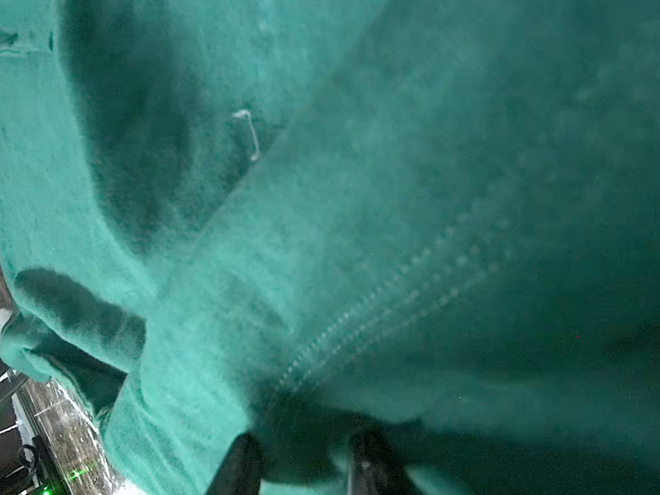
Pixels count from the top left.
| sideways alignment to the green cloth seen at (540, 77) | 0.031 metres to the right |
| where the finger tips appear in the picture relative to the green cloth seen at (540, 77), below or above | below |
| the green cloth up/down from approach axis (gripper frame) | 0.081 metres up |
